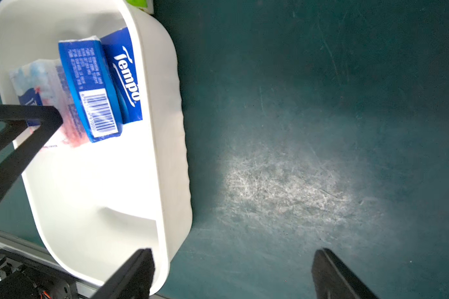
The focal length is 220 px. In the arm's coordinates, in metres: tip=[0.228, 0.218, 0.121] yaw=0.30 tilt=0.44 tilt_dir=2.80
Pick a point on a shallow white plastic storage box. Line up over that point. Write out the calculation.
Shallow white plastic storage box: pixel (108, 191)
Spot straight below the gripper: (276, 176)
Offset right in the picture ≈ -0.208 m
Offset up in the picture ≈ -0.047 m
Picture right, in the arm's axes = (cos(yaw), sin(yaw)) = (cos(0.30), sin(0.30)) = (0.955, 0.296)
Picture up, in the arm's axes = (-sin(yaw), cos(yaw)) = (-0.296, 0.955)
Move = offset right * picture right + offset up * picture up = -0.208 * (0.955, 0.296) + (-0.047) * (-0.296, 0.955) = (-0.185, -0.106) m
Target = tip + move = (0.228, 0.218) + (-0.185, -0.106) = (0.043, 0.112) m
Distance to move = sqrt((-0.185)^2 + (-0.106)^2) = 0.213 m
Lined up already (within 0.02 m)? 0.213 >= 0.02, so no
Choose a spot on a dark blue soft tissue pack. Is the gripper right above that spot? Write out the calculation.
Dark blue soft tissue pack: pixel (116, 43)
Spot straight below the gripper: (276, 176)
Offset right in the picture ≈ -0.130 m
Offset up in the picture ≈ 0.106 m
Picture right, in the arm's axes = (cos(yaw), sin(yaw)) = (cos(0.30), sin(0.30)) = (0.955, 0.296)
Picture up, in the arm's axes = (-sin(yaw), cos(yaw)) = (-0.296, 0.955)
Move = offset right * picture right + offset up * picture up = -0.130 * (0.955, 0.296) + 0.106 * (-0.296, 0.955) = (-0.156, 0.063) m
Target = tip + move = (0.228, 0.218) + (-0.156, 0.063) = (0.072, 0.281) m
Distance to move = sqrt((-0.156)^2 + 0.063^2) = 0.168 m
Lined up (within 0.02 m)? 0.168 >= 0.02, so no
